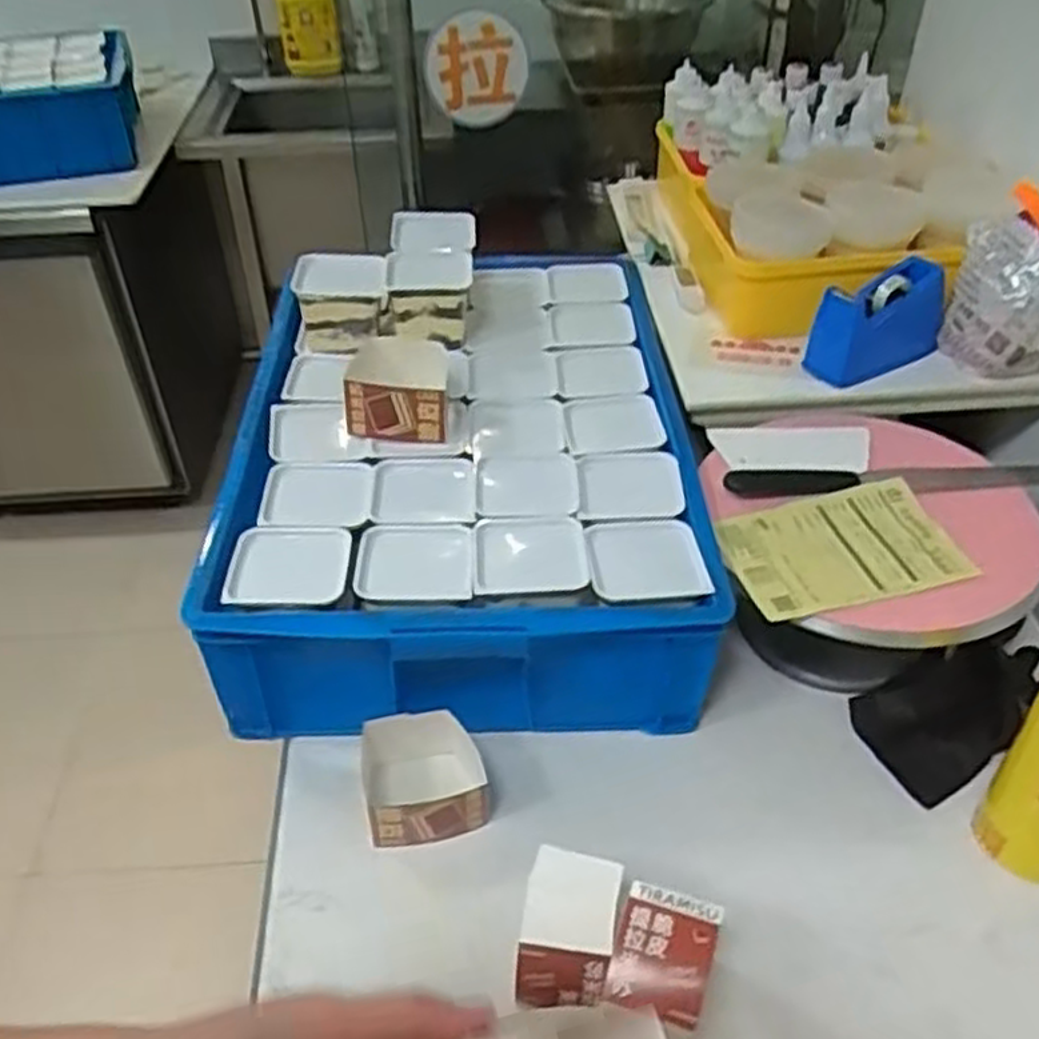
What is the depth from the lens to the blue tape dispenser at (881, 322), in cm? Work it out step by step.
Opposite edges: (802, 357), (944, 301)
Actual span across the line of sight ~ 15.6 cm
Apparent span = sqrt((944 - 802)**2 + (357 - 301)**2) = 153 px
Focal length ~ 940 px
Distance from the camera = focal length * actual span / apparent span = 940 * 15.6 / 153 = 95.8 cm
